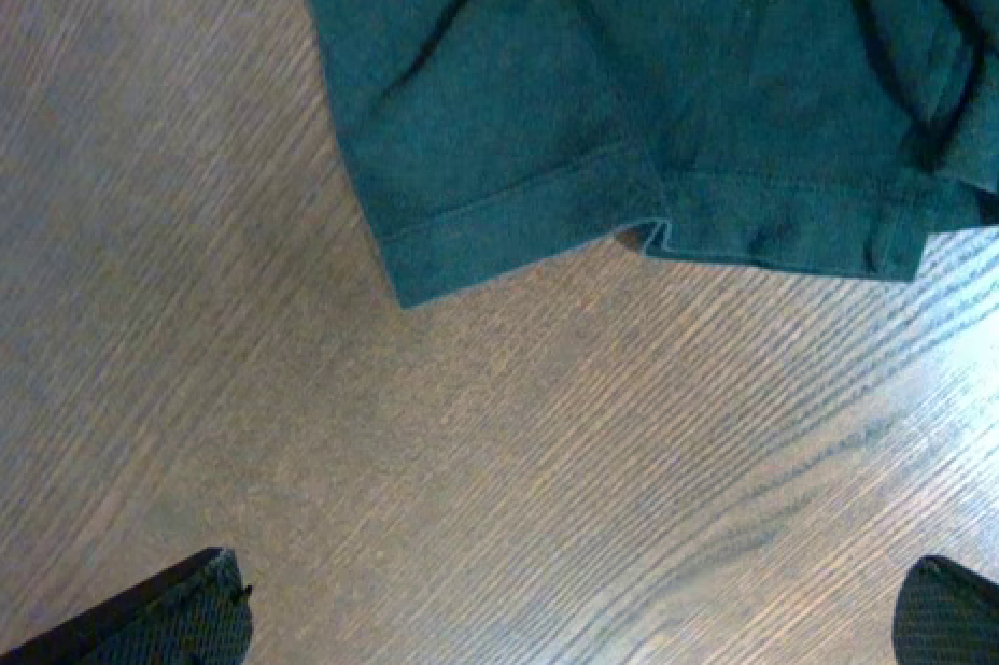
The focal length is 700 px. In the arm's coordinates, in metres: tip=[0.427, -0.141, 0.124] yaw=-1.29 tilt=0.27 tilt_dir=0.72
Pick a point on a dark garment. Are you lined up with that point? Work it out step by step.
Dark garment: at (804, 106)
Spot straight below the gripper: (620, 366)
Error right in the image ≈ 0.051 m
Error up in the image ≈ 0.079 m
Image right, in the arm's axes = (cos(yaw), sin(yaw)) = (cos(-1.29), sin(-1.29)) = (0.277, -0.961)
Image up, in the arm's axes = (-sin(yaw), cos(yaw)) = (0.961, 0.277)
Move = error right × image right + error up × image up = 0.051 × (0.277, -0.961) + 0.079 × (0.961, 0.277) = (0.090, -0.027) m
New position = tip + move = (0.427, -0.141) + (0.090, -0.027) = (0.517, -0.168) m
Length of the move = √(0.090² + (-0.027)²) = 0.094 m
Lined up (within 0.02 m)? 0.094 ≥ 0.02, so no
